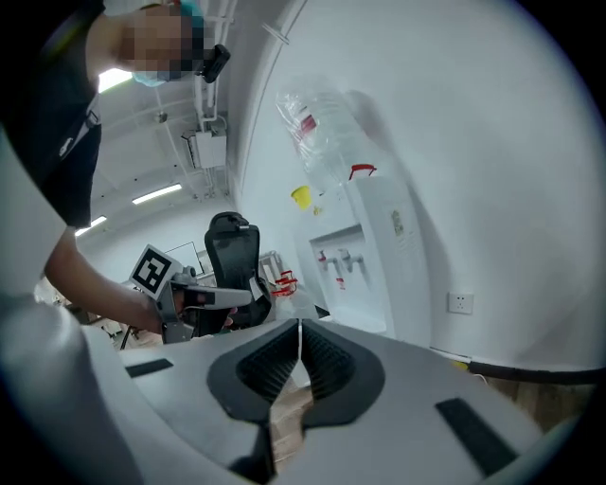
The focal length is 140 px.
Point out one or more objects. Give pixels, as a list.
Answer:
- dispenser [365, 255]

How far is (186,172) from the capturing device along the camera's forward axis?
241.7 cm

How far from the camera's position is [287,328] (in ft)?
0.304

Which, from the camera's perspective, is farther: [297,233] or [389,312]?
[297,233]

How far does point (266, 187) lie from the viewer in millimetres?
1539

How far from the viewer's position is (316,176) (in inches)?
18.61

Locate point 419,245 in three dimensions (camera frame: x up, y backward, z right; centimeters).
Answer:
(0.2, -39.7, 38.6)

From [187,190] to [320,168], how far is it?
4.411 metres

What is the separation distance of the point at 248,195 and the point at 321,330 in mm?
2649

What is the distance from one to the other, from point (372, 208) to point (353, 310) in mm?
347

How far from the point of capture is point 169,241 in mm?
3189

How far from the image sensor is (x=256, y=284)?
974mm

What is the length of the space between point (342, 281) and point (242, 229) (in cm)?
72.5

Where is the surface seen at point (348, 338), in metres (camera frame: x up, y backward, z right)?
(-0.053, -0.072, 0.026)

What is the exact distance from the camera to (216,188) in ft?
11.960

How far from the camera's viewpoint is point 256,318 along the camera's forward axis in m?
0.877

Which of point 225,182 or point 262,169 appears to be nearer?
point 262,169
